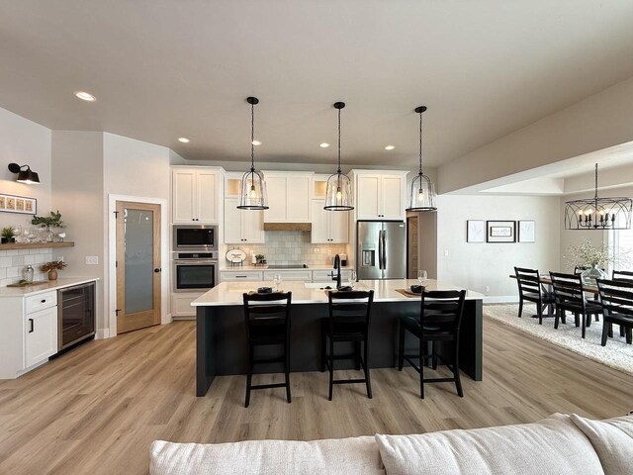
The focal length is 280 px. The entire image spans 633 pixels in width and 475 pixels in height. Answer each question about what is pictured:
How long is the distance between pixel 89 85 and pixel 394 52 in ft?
9.90

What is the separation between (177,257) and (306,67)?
12.9ft

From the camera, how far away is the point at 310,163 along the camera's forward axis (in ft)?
19.2

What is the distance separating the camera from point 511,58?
2438 mm

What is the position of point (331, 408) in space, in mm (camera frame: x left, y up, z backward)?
(-137, -1523, -2537)

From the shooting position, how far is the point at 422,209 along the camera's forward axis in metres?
3.39

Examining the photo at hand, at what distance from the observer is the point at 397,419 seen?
238 centimetres

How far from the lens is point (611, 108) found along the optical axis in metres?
2.88

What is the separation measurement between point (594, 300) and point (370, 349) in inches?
163

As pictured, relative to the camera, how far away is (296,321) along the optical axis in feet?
10.4

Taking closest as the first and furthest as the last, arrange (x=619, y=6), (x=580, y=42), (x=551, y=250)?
1. (x=619, y=6)
2. (x=580, y=42)
3. (x=551, y=250)

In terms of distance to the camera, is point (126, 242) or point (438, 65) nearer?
point (438, 65)

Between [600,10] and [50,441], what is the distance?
4.98 metres

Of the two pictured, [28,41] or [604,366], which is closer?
[28,41]

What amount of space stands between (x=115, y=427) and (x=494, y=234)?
286 inches

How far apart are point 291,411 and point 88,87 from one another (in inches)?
149

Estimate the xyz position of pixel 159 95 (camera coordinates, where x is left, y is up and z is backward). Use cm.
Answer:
(171, 155, -310)

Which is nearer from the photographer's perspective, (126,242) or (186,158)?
(126,242)

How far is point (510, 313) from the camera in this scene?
18.4 feet

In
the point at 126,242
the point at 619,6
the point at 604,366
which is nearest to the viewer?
the point at 619,6

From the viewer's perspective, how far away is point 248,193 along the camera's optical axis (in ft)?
10.4

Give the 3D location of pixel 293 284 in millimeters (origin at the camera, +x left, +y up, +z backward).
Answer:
(304, -615, -3719)

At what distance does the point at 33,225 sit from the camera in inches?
154
